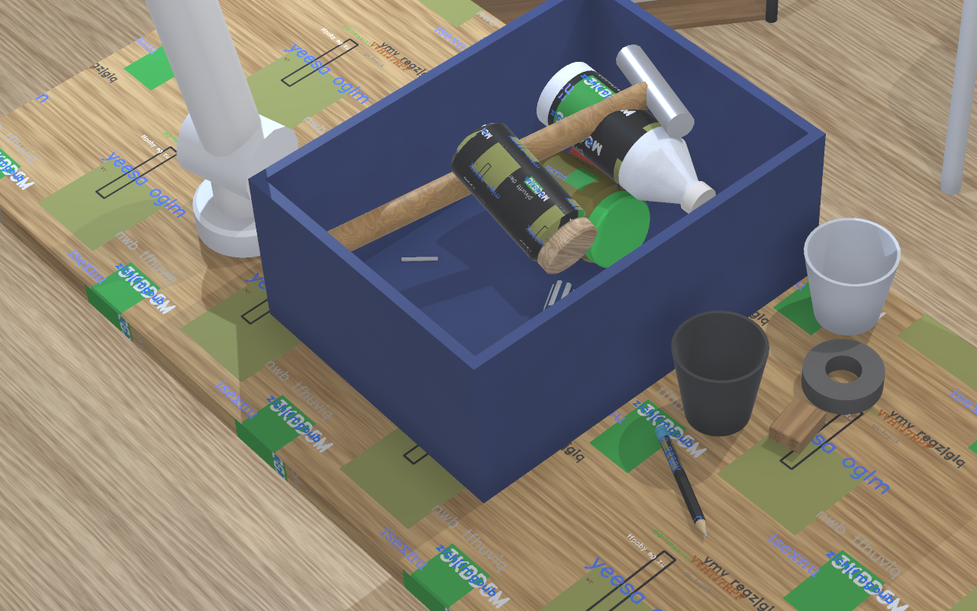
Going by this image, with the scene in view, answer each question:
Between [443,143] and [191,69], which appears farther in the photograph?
[443,143]

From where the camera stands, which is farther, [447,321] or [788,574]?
[447,321]

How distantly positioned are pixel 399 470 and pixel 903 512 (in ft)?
1.401

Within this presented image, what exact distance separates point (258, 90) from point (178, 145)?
0.747ft

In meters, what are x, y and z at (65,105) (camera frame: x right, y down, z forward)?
(-0.422, -0.200, 2.419)

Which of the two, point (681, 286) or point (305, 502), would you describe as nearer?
point (681, 286)

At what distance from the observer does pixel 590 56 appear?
2308mm

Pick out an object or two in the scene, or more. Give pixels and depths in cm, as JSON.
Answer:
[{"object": "block", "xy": [797, 425], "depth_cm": 207.0}]

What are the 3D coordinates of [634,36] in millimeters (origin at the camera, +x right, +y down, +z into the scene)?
(135, -248, 2234)

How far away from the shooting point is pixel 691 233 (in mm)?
2035

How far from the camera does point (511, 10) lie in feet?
11.855

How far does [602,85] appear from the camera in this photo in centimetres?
216.3

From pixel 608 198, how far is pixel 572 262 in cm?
9.3

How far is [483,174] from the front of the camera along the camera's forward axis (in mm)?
2067

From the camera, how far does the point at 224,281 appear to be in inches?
88.26

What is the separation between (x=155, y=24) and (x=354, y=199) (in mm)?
253

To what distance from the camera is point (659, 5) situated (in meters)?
3.606

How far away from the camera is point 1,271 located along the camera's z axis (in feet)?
10.829
